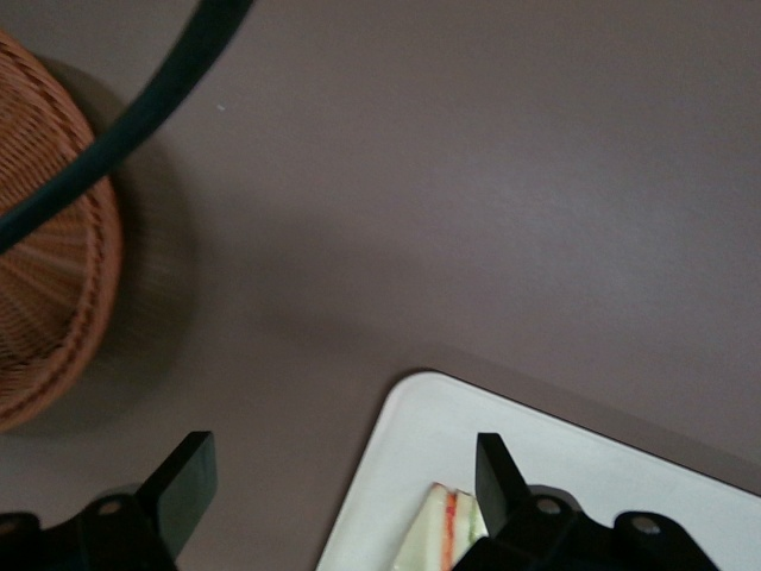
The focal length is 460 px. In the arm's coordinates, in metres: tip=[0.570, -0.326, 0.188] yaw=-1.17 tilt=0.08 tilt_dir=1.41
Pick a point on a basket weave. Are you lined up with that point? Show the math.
Basket weave: pixel (60, 276)
Going straight down, the gripper lands at: (382, 329)
Gap right in the image ≈ -0.238 m
Gap up in the image ≈ 0.042 m
Image right, in the arm's axes = (cos(yaw), sin(yaw)) = (cos(-1.17), sin(-1.17)) = (0.390, -0.921)
Image up, in the arm's axes = (-sin(yaw), cos(yaw)) = (0.921, 0.390)
Move = gap right * image right + gap up * image up = -0.238 * (0.390, -0.921) + 0.042 * (0.921, 0.390) = (-0.054, 0.236) m
New position = tip + move = (0.570, -0.326) + (-0.054, 0.236) = (0.516, -0.090) m
Distance to move = sqrt((-0.054)^2 + 0.236^2) = 0.242 m
Lined up (within 0.02 m)? 0.242 >= 0.02, so no
